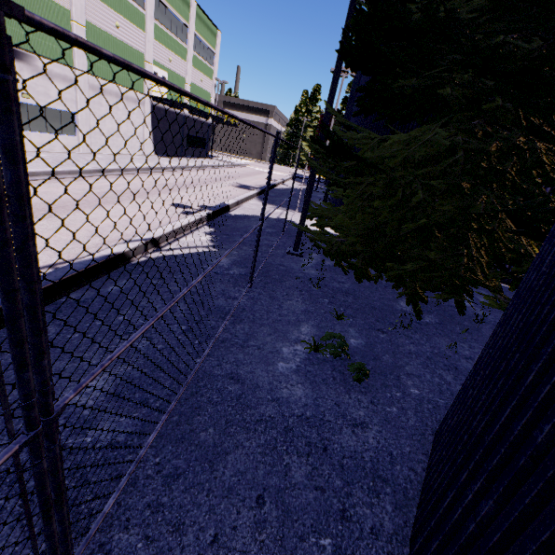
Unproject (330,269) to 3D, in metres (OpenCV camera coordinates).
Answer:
(1.57, -0.24, 8.83)

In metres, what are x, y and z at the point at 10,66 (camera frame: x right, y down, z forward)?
(-0.80, -0.63, 0.89)

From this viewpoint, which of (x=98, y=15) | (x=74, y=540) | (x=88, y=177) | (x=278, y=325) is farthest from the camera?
(x=98, y=15)

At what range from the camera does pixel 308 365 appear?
454cm

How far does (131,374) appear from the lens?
368 centimetres

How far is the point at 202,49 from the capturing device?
35244mm

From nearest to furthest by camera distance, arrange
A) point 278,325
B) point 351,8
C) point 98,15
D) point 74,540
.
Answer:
point 74,540
point 278,325
point 351,8
point 98,15

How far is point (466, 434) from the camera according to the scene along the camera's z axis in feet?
7.83

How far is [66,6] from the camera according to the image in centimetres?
1766

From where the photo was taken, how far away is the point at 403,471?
3.22 m

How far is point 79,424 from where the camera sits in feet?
9.72

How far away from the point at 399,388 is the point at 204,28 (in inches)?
1716

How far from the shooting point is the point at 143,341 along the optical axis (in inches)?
168

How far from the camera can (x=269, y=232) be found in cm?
1129

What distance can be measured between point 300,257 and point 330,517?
7136 mm

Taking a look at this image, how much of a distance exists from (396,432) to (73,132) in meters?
25.6

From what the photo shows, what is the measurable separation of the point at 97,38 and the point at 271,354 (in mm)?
26491

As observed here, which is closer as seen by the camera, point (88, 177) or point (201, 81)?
point (88, 177)

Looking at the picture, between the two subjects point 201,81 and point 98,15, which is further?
point 201,81

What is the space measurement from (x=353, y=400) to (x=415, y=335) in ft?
9.08

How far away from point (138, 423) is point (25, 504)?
5.66 ft

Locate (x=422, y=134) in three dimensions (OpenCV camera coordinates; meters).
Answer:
(3.08, -3.04, 6.40)

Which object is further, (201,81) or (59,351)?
(201,81)
